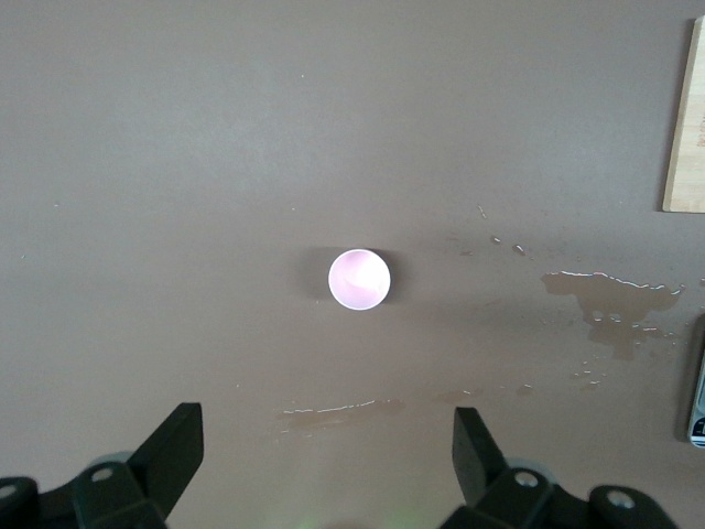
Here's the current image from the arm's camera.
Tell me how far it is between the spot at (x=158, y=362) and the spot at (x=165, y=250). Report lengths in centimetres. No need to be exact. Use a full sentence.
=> The distance of the spot at (x=158, y=362) from the spot at (x=165, y=250) is about 18 cm.
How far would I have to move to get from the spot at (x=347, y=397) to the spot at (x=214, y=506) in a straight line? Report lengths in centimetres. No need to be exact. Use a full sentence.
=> From the spot at (x=347, y=397) to the spot at (x=214, y=506) it is 30 cm.
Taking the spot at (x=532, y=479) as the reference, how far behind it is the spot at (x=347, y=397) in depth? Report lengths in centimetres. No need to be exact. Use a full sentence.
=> Relative to the spot at (x=532, y=479), the spot at (x=347, y=397) is further back by 55 cm.
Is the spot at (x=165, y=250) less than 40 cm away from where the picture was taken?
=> No
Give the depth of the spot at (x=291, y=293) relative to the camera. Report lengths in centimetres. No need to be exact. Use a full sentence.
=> Looking through the camera, the spot at (x=291, y=293) is about 62 cm away.
